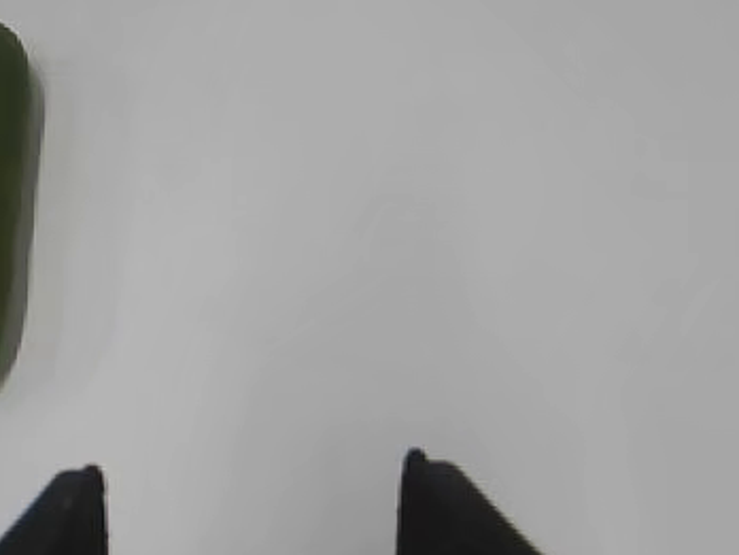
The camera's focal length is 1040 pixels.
Operator: Which of the spot at (527, 251) and the spot at (508, 26) is at the greater distance from the camera?
Robot: The spot at (508, 26)
Operator: Can you see whether the spot at (253, 328) or the spot at (555, 15) is farther from the camera?
Robot: The spot at (555, 15)
Operator: From this vantage point, how far off is the spot at (570, 377), in centimeters?
Robot: 40.5cm
